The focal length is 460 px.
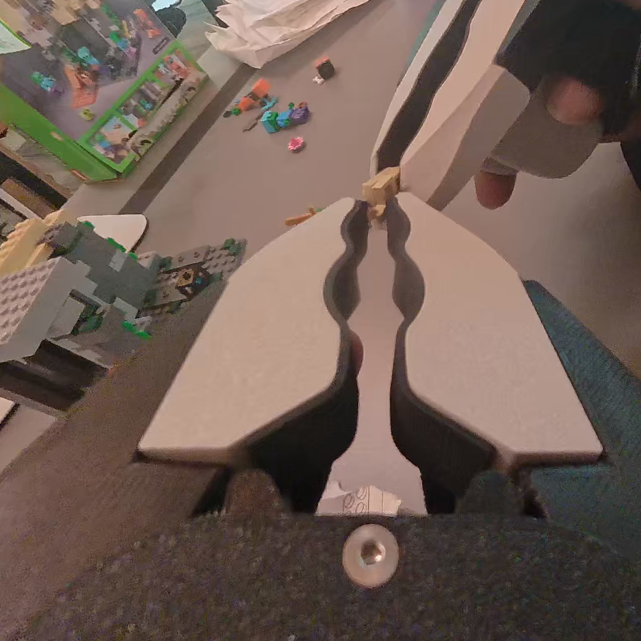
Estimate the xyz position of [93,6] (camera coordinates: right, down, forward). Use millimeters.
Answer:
(-247, -350, 490)

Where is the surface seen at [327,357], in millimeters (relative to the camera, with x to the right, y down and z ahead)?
(2, 5, 80)

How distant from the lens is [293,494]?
215mm

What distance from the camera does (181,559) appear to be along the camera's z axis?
0.056 metres

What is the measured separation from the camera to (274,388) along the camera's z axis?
0.076 meters

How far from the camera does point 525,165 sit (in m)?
0.134

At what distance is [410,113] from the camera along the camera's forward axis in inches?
5.69

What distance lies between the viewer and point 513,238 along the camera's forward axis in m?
0.224

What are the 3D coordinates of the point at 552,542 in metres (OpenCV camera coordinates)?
(0.026, 0.023, 0.053)

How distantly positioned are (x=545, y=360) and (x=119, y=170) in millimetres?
553

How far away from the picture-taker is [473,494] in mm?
61

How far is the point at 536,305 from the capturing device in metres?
0.085

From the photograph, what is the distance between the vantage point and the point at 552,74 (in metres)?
0.115

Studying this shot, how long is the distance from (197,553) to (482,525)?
0.031m
